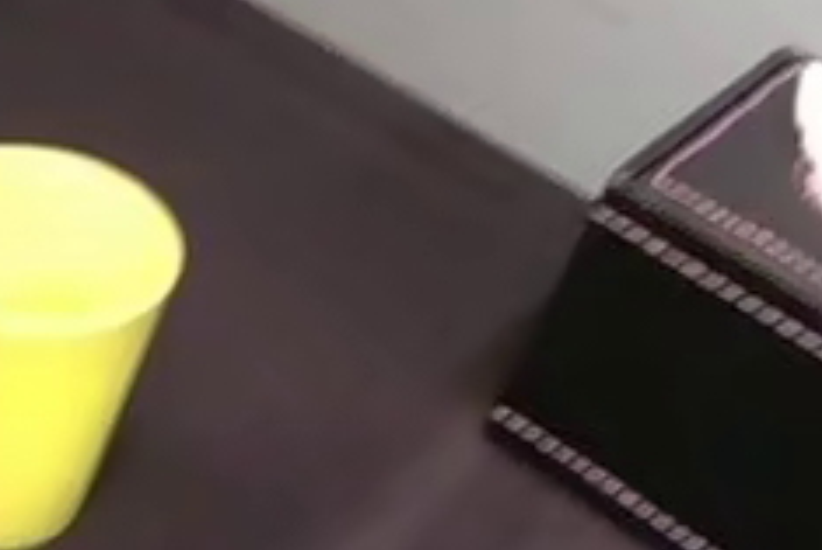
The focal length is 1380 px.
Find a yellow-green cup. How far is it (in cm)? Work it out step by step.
Position in the image: (29, 253)
Opposite edges: (33, 148), (33, 544)
Apparent size = 544 − 148 = 396 px
Real size ≈ 9.5 cm
Depth = focal length × real size / apparent size = 1380 × 9.5 / 396 = 33.1 cm
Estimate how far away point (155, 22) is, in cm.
54.6
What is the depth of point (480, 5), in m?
0.80
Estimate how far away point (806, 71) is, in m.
0.38
